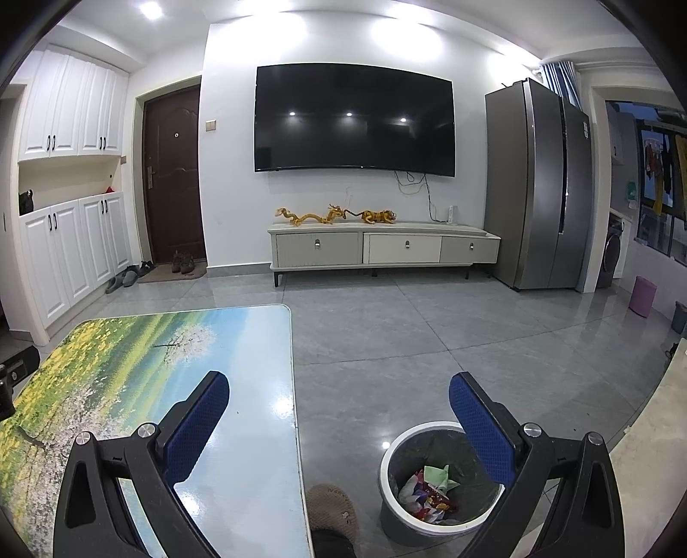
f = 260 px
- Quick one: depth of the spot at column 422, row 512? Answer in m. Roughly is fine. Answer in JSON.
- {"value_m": 0.39}
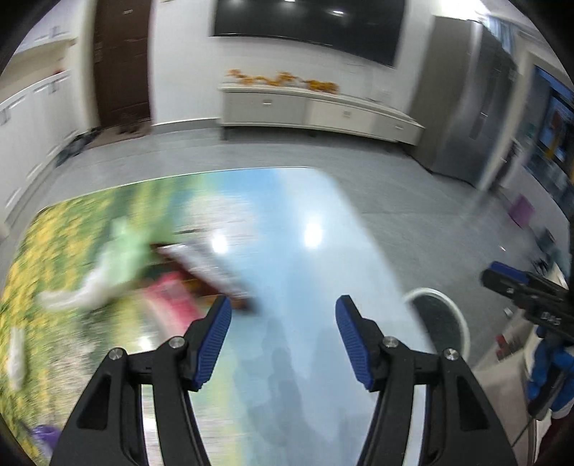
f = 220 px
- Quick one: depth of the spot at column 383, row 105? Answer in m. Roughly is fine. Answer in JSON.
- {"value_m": 1.61}
